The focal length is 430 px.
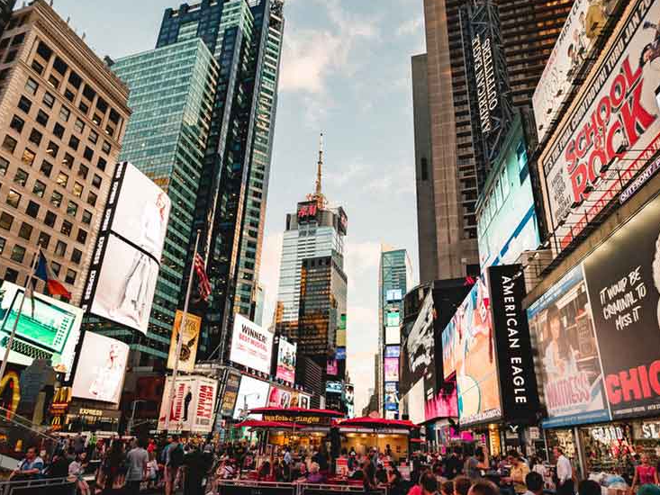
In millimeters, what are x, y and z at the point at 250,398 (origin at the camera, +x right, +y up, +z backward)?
(-11971, -23242, -66907)

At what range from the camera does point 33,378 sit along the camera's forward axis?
38.6 m

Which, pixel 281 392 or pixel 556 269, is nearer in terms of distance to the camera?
pixel 556 269

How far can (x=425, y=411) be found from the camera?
58700 millimetres

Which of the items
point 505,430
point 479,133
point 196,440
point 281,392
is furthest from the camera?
point 281,392

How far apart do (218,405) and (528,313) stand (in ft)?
159

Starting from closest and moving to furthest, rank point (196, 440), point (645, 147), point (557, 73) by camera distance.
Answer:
point (645, 147) < point (557, 73) < point (196, 440)

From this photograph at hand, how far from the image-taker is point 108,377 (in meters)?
47.0

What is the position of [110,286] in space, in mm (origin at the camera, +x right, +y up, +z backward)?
(-20056, -3611, -40784)

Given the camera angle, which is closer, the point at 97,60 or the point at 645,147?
the point at 645,147

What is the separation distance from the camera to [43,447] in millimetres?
16773

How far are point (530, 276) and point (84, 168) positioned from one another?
57.7 meters

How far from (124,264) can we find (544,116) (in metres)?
38.0

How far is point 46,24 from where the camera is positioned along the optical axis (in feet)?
187

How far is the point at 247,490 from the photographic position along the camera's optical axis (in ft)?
37.4

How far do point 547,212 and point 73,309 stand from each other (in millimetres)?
43475

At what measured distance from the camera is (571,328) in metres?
16.1

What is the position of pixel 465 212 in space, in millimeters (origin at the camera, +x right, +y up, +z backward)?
(24329, 6140, -74674)

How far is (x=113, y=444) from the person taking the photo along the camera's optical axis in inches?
395

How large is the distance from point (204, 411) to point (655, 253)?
182 ft

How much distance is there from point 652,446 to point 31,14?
7607cm

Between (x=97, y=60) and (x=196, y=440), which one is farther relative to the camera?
(x=97, y=60)

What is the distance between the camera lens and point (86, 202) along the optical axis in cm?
5855
